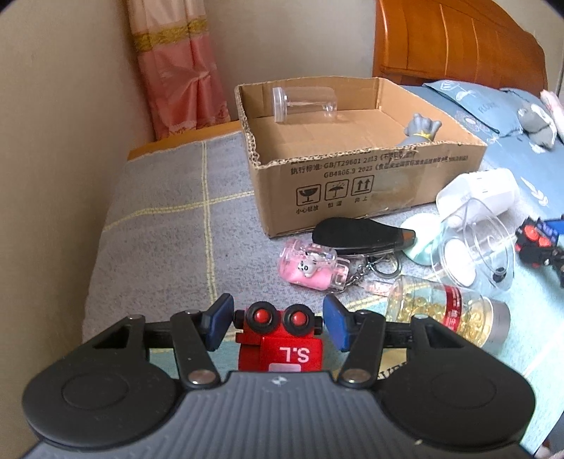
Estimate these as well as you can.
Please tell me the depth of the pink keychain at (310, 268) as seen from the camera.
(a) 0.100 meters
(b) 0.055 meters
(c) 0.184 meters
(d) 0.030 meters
c
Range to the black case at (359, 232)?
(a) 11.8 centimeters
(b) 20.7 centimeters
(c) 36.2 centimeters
b
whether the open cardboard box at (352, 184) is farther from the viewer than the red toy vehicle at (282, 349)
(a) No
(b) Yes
b
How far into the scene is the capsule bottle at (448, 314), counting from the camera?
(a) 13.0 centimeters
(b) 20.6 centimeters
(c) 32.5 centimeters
a
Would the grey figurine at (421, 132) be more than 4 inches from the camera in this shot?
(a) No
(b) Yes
b
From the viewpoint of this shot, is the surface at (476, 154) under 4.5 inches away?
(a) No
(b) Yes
a
